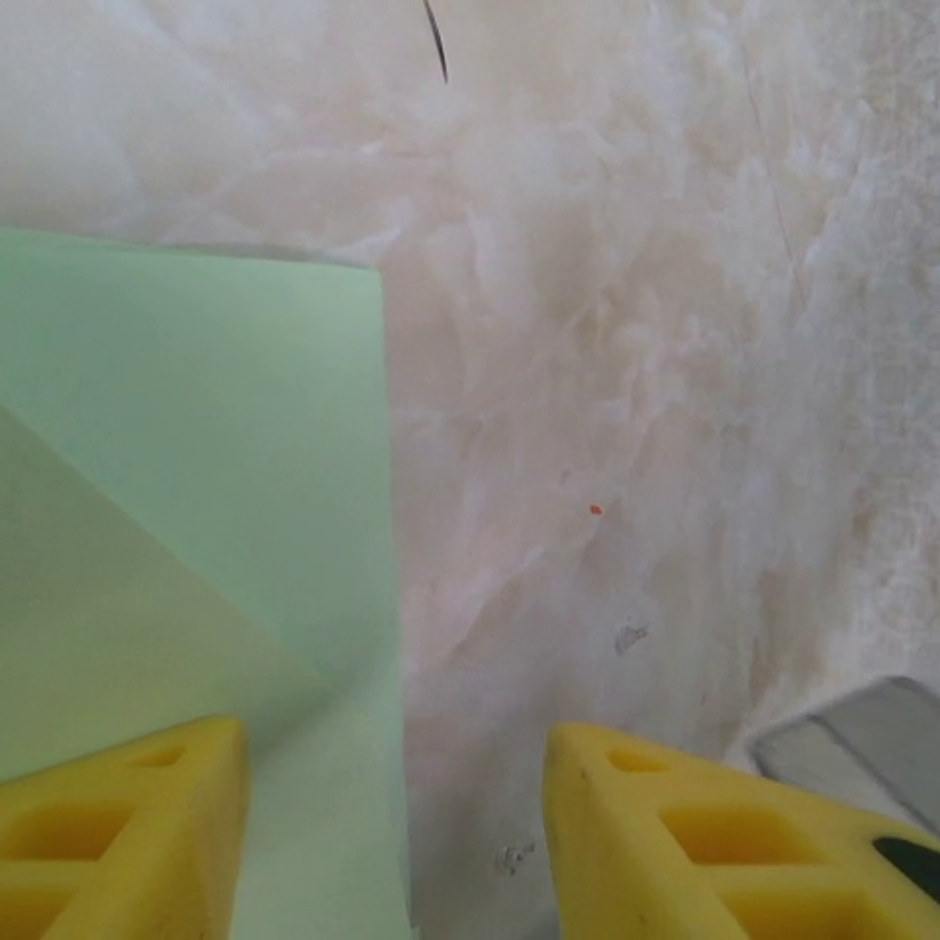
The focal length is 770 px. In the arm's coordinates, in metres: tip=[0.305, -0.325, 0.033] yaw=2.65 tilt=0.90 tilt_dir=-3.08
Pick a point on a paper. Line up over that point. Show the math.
Paper: at (83, 488)
Going straight down, the gripper lands at: (305, 723)
Error right in the picture ≈ -0.030 m
Error up in the picture ≈ 0.034 m
Picture right, in the arm's axes = (cos(yaw), sin(yaw)) = (cos(2.65), sin(2.65)) = (-0.882, 0.472)
Picture up, in the arm's axes = (-sin(yaw), cos(yaw)) = (-0.472, -0.882)
Move = error right × picture right + error up × picture up = -0.030 × (-0.882, 0.472) + 0.034 × (-0.472, -0.882) = (0.010, -0.044) m
Goal = tip + move = (0.305, -0.325) + (0.010, -0.044) = (0.315, -0.369) m
Length of the move = √(0.010² + (-0.044)²) = 0.045 m
Already lined up (within 0.02 m)? 0.045 ≥ 0.02, so no
